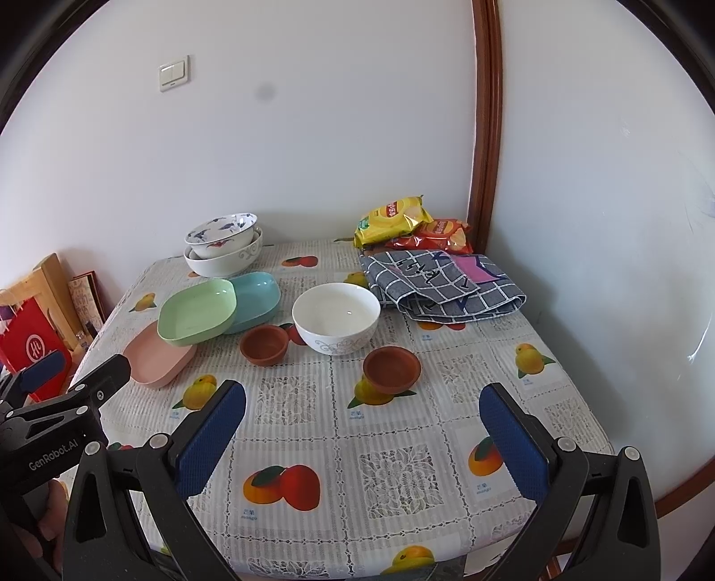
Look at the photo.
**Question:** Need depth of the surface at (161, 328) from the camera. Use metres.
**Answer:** 0.350

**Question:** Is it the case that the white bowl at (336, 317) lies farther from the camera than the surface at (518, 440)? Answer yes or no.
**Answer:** yes

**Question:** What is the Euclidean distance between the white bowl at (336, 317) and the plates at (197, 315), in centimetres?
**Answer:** 24.3

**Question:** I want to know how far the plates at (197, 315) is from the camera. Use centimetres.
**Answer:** 41.0

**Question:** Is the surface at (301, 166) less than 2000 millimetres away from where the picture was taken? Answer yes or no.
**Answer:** yes

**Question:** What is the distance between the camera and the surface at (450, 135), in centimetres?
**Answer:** 61.3

